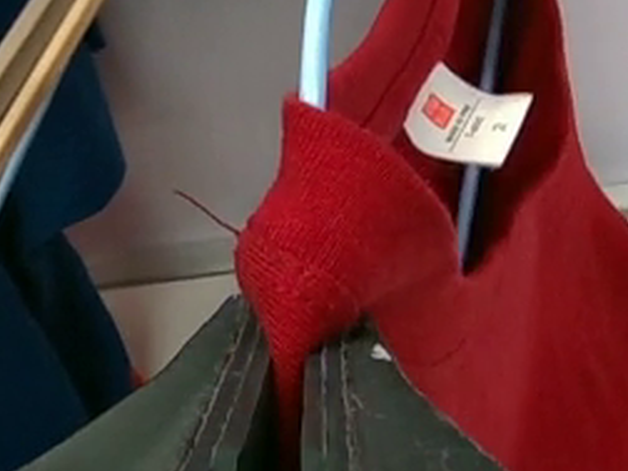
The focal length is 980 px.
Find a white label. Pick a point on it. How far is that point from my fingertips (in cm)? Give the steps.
Where the fingertips would meet: at (292, 318), depth ≈ 14.9 cm
White label: at (457, 123), depth ≈ 21.1 cm
Forward = object depth − fingertip depth = 21.1 − 14.9 = 6.2 cm
Right of the fingertips ≈ 3.3 cm
Down from the fingertips ≈ -3.5 cm
Total distance = √(forward² + right² + down²) = √(6.2² + 3.3² + (-3.5)²) = 7.8 cm
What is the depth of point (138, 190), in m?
0.62
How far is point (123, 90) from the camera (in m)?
0.55
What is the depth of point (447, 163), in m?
0.21
